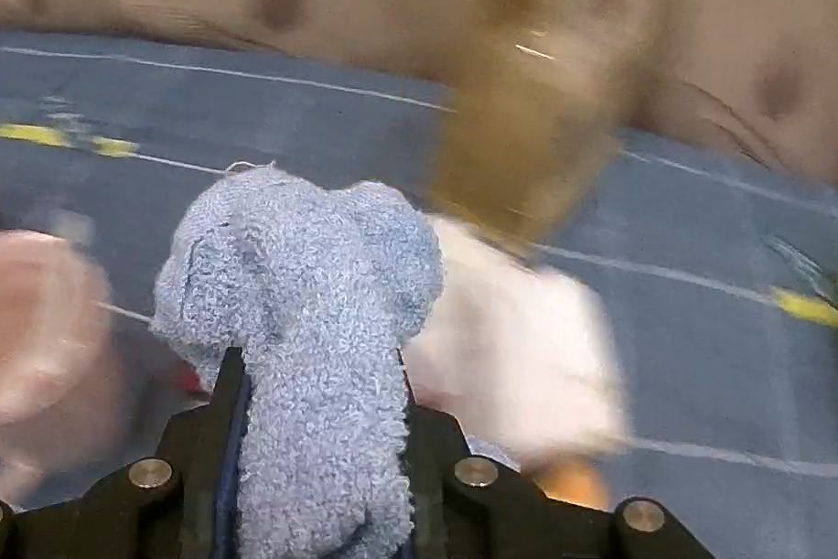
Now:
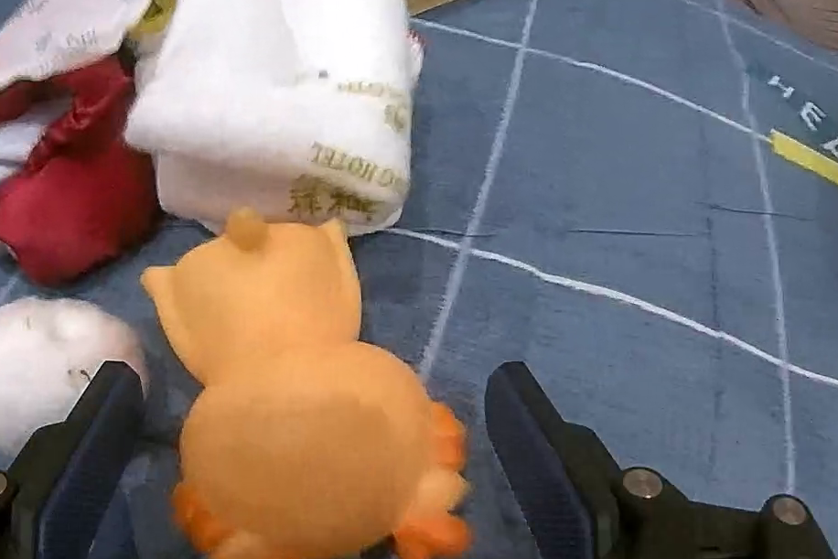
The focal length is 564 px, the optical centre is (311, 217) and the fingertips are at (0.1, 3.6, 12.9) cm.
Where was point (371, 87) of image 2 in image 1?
[586, 376]
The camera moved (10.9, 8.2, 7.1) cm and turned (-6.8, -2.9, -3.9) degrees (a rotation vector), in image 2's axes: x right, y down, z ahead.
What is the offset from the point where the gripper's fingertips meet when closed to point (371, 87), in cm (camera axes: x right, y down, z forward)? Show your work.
Same point in image 1: (586, 376)
Lens distortion: too large to triangulate
Depth by eye ≈ 13.4 cm
Right of the camera = (x - centre x) * depth / focal length = (371 - 311) * 13.4 / 564 = 1.4 cm
Down from the camera = (y - centre y) * depth / focal length = (87 - 217) * 13.4 / 564 = -3.1 cm
Offset = (right, down, depth) - fingertips = (1.4, -3.1, 13.4) - (0.1, 3.6, 12.9) = (1.3, -6.7, 0.5) cm
Is that point where the fingertips would close? no
